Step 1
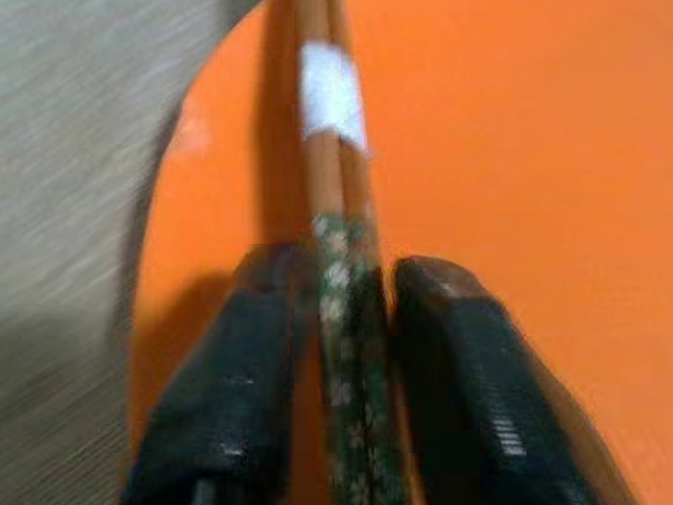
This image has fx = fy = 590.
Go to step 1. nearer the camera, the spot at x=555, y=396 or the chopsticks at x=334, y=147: The spot at x=555, y=396
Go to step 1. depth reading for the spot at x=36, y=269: 0.16 m
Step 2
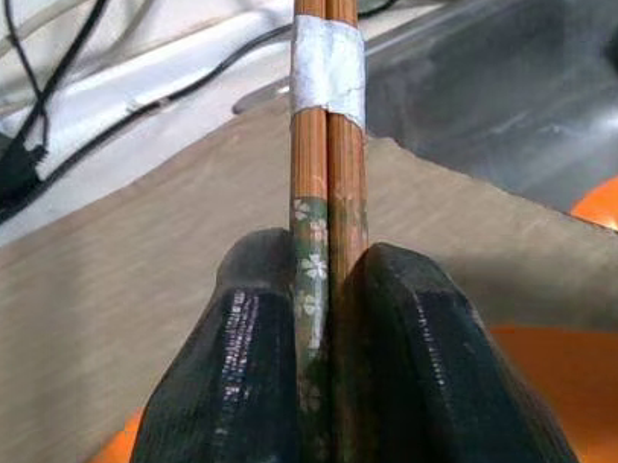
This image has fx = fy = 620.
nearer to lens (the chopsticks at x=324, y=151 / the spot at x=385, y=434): The spot at x=385, y=434
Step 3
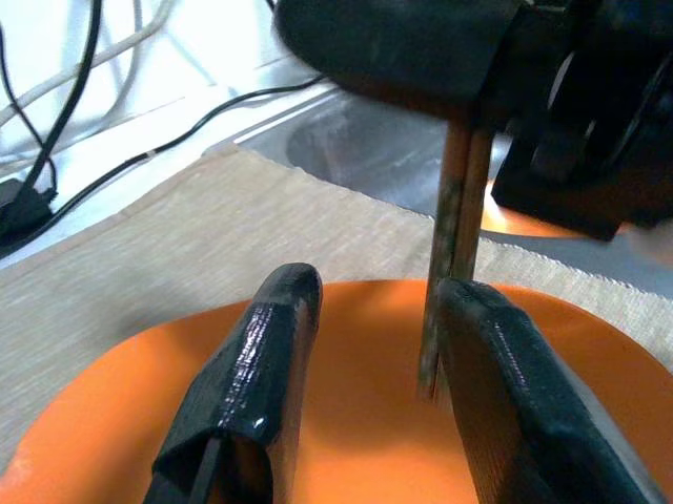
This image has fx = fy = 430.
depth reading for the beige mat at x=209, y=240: 0.30 m
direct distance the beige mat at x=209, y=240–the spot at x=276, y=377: 0.26 m
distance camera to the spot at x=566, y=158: 0.09 m
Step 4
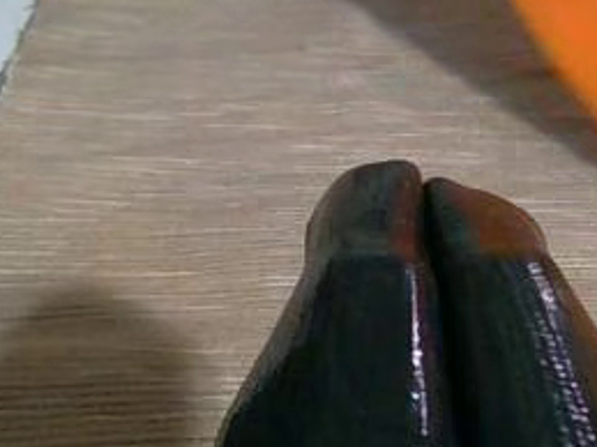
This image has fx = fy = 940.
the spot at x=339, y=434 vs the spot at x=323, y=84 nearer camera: The spot at x=339, y=434
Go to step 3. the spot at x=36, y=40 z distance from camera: 0.37 m
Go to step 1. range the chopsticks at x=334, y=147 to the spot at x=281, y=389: 0.06 m
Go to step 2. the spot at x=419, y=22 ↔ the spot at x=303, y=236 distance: 0.47 m
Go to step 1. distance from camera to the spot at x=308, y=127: 0.12 m
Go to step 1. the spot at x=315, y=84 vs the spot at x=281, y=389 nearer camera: The spot at x=281, y=389
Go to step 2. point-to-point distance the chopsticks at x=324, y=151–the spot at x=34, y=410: 0.20 m
